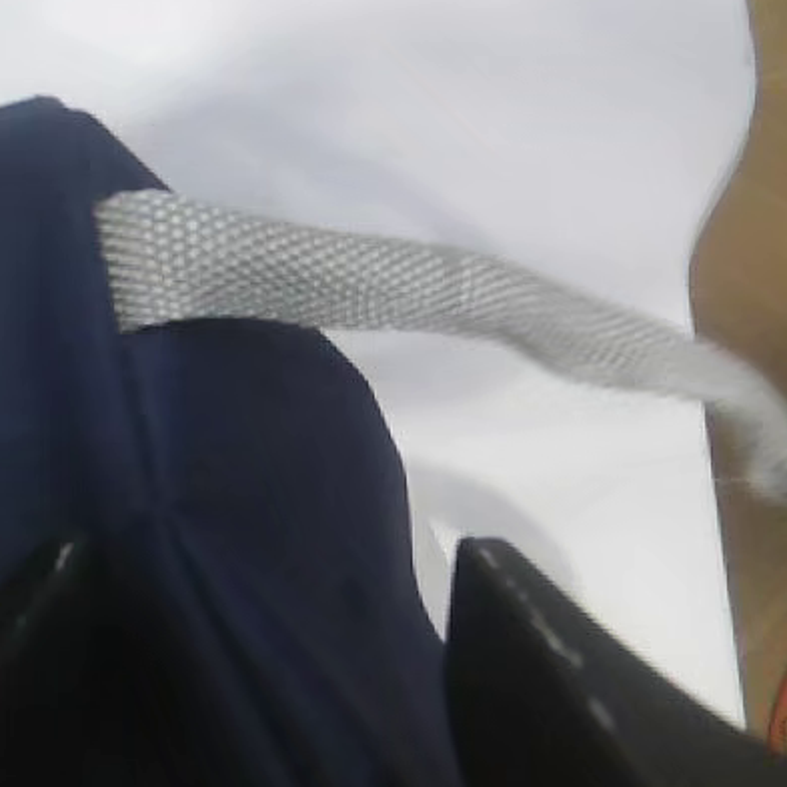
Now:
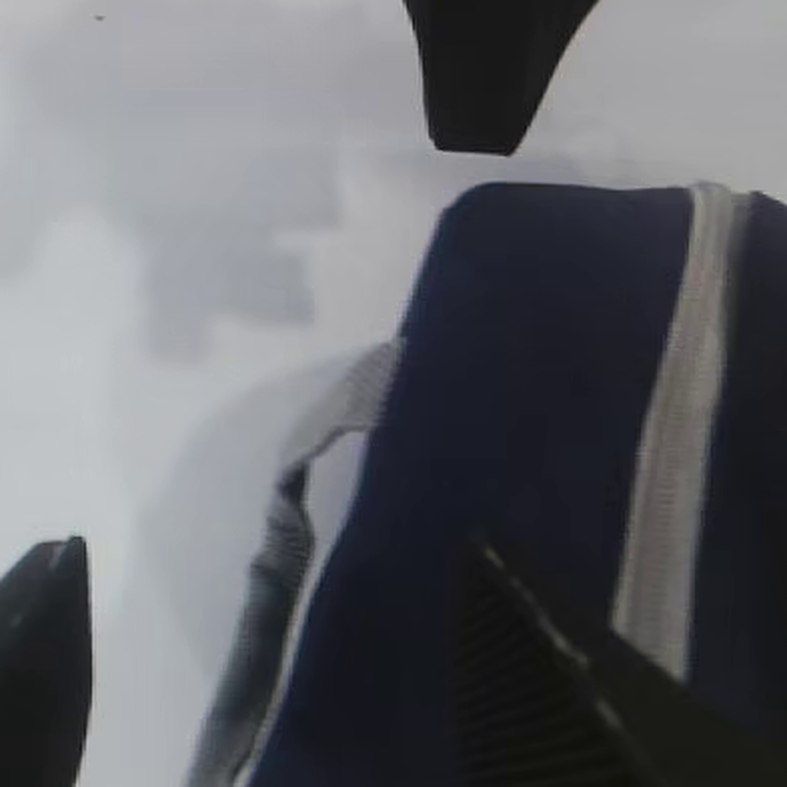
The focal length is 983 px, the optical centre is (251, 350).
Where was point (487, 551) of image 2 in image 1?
on the gripper
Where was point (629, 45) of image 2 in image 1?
[224, 161]
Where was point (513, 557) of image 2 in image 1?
on the gripper
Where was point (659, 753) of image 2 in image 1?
on the gripper
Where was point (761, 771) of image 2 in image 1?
on the gripper
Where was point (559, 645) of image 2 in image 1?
on the gripper
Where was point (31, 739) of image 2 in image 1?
on the gripper
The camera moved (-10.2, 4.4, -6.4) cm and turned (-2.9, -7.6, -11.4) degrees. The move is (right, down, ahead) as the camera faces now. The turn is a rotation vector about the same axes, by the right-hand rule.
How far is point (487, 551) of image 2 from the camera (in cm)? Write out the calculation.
Same point in image 1: it moves with the camera, so can't triangulate
Estimated depth: about 11.1 cm
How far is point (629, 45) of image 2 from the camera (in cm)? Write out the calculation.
Same point in image 1: (224, 161)
Lens distortion: small
With the camera's turn undone = (224, 161) rotated by (2.9, 7.6, 11.4) degrees = (398, 119)
Disparity in x = 398 - 629 = -231 px
Pixels from centre = 398 - 251 = 147 px
Depth = (focal length * move right - pixels from centre * move ahead) / disparity = (983 * (-10.2) - 147 * (-6.4)) / (-231) = (-10026.6 - (-940.8)) / (-231) = -9085.8 / (-231) = 39.3 cm
